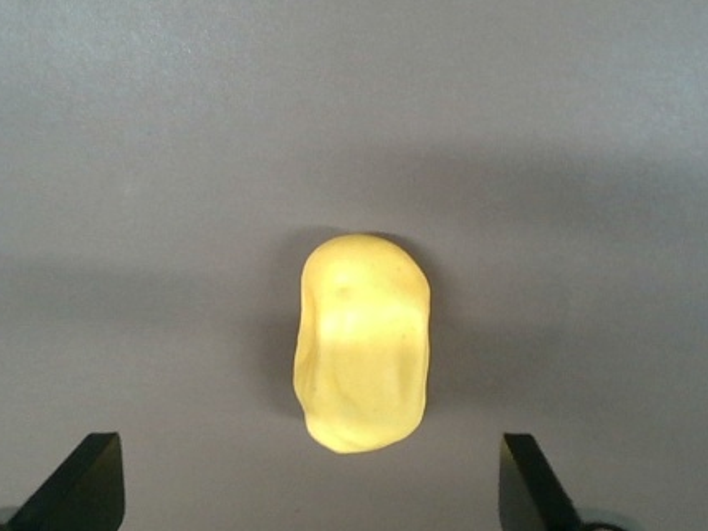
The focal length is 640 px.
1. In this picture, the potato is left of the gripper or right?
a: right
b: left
a: right
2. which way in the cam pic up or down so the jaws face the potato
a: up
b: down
a: up
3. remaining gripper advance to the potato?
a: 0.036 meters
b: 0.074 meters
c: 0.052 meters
b: 0.074 meters
